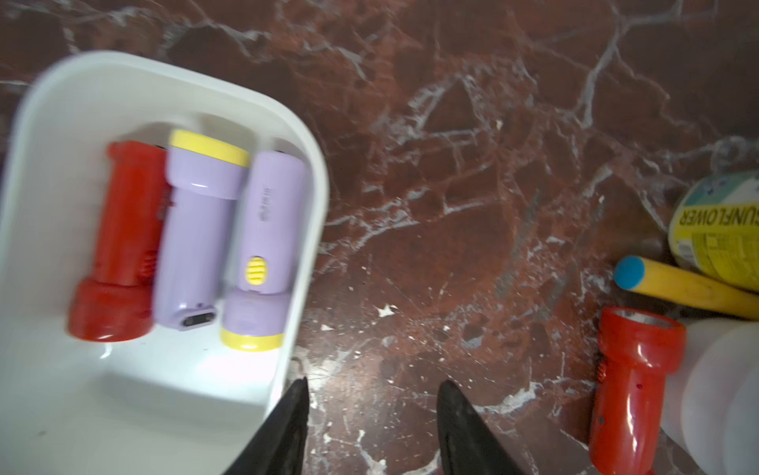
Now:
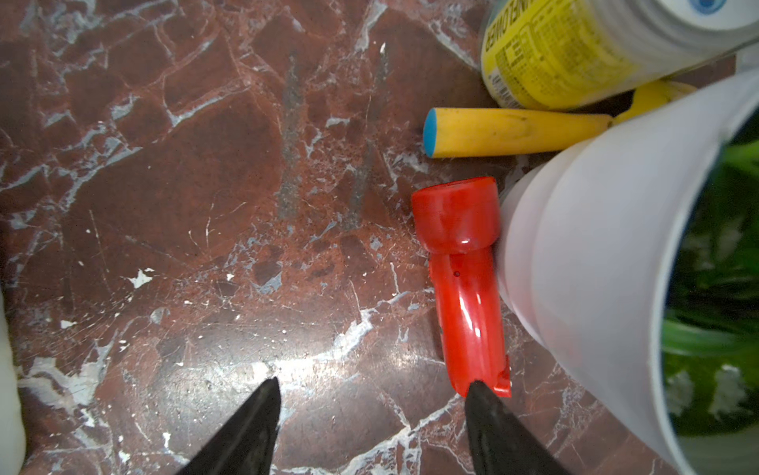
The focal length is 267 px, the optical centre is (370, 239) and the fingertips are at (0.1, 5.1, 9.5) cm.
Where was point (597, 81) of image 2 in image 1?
out of view
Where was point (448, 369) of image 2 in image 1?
[593, 451]
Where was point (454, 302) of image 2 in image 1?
[622, 404]
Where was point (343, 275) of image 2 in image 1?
[526, 351]
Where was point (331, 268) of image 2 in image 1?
[519, 343]
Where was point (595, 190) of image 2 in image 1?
out of view
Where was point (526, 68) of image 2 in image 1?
[725, 257]
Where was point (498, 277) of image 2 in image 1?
[663, 397]
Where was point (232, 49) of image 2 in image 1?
[500, 173]
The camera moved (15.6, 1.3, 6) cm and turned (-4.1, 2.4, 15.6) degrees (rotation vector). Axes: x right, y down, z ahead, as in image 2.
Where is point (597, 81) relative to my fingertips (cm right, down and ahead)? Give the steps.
In image 1: out of view, so can't triangulate
Estimated depth: about 12.2 cm
Right of the camera: about 10.4 cm
Down from the camera: about -6.7 cm
Offset = (right, down, depth) - fingertips = (10.4, -6.7, 12.2) - (0.1, 5.1, 9.5) = (10.3, -11.8, 2.7) cm
Between the fingers? no
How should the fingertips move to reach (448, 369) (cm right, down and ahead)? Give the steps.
In image 1: (593, 451)
Lens distortion: small
Corrected for the turn = (593, 451) rotated by (4.1, -2.4, -15.6) degrees = (608, 355)
Disparity in x = 608 - 448 = 160 px
Pixels from centre = 608 - 370 = 238 px
Depth = (focal length * move right - pixels from centre * move ahead) / disparity = (267 * 15.6 - 238 * 6) / 160 = (4165.2 - 1428) / 160 = 2737.2 / 160 = 17.1 cm
Right of the camera: about 5.0 cm
Down from the camera: about 7.8 cm
Offset = (right, down, depth) - fingertips = (5.0, 7.8, 17.1) - (0.1, 5.1, 9.5) = (4.9, 2.7, 7.6) cm
Between the fingers? no
